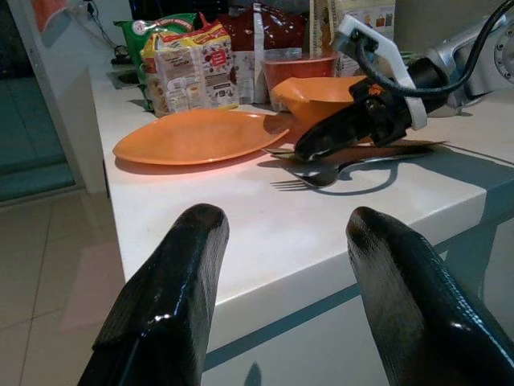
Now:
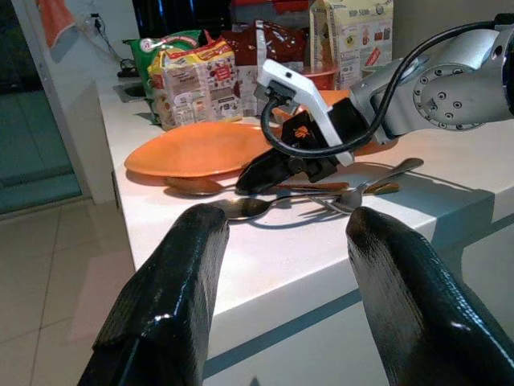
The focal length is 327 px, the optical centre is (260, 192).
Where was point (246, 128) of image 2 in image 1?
[242, 115]
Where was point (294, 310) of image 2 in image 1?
[291, 305]
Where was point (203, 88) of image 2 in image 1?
[198, 74]
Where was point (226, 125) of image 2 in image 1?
[221, 112]
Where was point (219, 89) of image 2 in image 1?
[215, 75]
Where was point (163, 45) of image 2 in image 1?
[156, 28]
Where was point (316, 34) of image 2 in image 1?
[316, 18]
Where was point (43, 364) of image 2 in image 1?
[35, 355]
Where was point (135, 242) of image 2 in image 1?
[123, 232]
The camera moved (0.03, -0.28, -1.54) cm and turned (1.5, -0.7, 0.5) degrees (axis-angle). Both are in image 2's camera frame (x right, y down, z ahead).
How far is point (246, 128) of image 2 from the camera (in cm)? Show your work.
Same point in image 1: (242, 115)
Lens distortion: small
With the camera's turn undone = (242, 115) rotated by (-1.5, 0.7, -0.5) degrees = (245, 124)
Shift in y = 124 - 128 = -4 px, too small to triangulate
Estimated depth ~ 54.1 cm
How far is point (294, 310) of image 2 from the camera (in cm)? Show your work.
Same point in image 1: (291, 305)
Lens distortion: small
With the camera's turn undone = (291, 305) rotated by (-1.5, 0.7, -0.5) degrees = (296, 315)
Shift in y = 315 - 310 = 5 px, too small to triangulate
Estimated depth ~ 24.1 cm
